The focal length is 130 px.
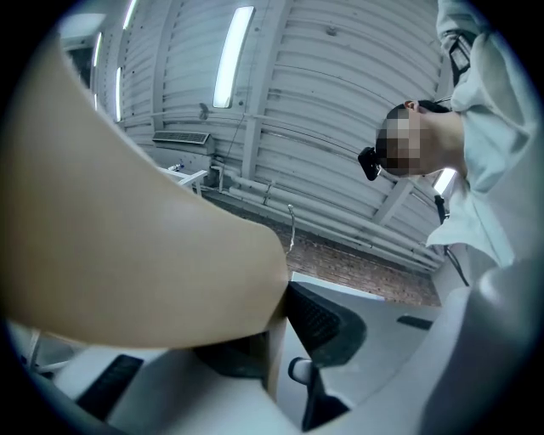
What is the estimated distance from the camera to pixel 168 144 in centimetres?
153.0

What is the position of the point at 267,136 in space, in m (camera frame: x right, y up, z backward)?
(-0.069, 1.033, -1.450)

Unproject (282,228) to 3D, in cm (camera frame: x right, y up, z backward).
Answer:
(12.4, -12.4, -161.5)

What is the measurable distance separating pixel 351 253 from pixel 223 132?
2.403m

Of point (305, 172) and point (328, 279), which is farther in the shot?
point (305, 172)

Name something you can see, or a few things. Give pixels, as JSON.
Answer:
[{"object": "hanger", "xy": [127, 256]}]

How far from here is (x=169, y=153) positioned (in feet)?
5.142

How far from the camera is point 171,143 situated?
1.513 m

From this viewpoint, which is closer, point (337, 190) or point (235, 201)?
point (337, 190)

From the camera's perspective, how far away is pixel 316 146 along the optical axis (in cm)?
135.4

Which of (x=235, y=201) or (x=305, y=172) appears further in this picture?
(x=235, y=201)

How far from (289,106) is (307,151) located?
1.863ft

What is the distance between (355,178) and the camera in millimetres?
1410

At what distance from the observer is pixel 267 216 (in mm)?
1728

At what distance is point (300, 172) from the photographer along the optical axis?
159.5cm

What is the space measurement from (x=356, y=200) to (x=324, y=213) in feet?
1.622

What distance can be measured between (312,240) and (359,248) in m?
0.733

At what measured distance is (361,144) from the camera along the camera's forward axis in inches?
45.82
